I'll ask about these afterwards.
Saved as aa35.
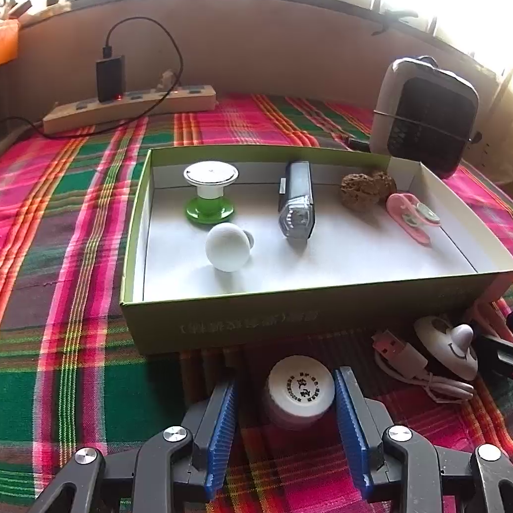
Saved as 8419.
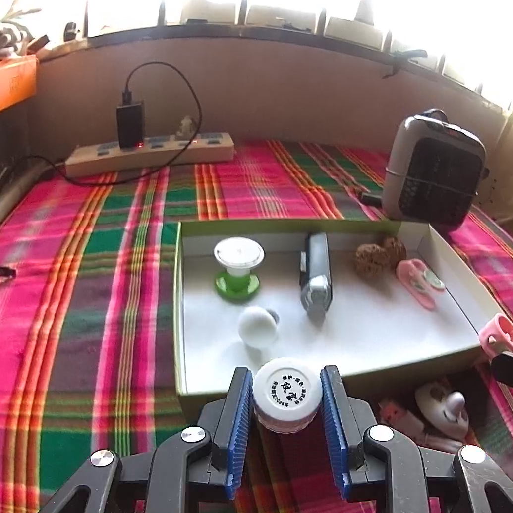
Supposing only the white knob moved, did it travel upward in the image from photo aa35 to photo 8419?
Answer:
no
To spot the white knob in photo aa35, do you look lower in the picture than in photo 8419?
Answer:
no
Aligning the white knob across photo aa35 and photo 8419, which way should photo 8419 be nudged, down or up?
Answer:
up
